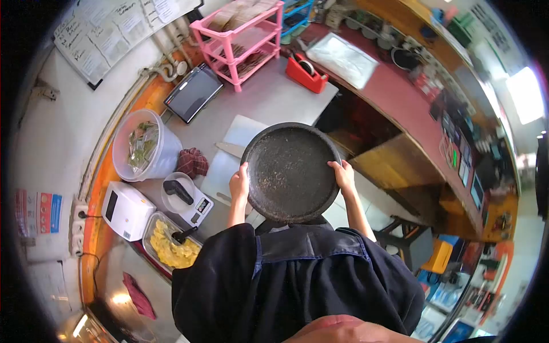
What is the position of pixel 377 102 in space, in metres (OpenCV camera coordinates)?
(0.471, -0.364, 0.714)

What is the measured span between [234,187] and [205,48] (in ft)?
1.882

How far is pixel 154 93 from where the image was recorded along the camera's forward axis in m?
0.533

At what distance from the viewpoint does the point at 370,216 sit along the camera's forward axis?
146.2cm

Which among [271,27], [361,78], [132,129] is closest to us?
[132,129]

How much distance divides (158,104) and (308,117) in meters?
0.669

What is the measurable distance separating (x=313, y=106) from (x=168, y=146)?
0.611 m

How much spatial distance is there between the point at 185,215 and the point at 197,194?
0.105 meters

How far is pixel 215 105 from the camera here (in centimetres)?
69.5

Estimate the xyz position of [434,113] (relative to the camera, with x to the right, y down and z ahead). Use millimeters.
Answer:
(973, -400, 739)

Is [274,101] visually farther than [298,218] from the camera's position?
Yes

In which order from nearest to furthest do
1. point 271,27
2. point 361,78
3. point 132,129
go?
point 132,129 → point 271,27 → point 361,78

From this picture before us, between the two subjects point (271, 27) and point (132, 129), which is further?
point (271, 27)

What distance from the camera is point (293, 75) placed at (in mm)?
699

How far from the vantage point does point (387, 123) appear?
1.113 metres

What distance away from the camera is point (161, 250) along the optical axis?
0.569 meters

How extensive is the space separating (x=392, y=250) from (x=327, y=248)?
122.8 centimetres

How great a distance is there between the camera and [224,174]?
0.658 meters

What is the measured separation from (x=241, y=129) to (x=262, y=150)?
206 millimetres

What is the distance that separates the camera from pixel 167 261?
0.569 meters

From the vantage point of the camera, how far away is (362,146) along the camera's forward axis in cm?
133.4

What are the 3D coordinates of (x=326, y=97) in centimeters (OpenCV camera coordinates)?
(20.7, -36.2, 72.6)
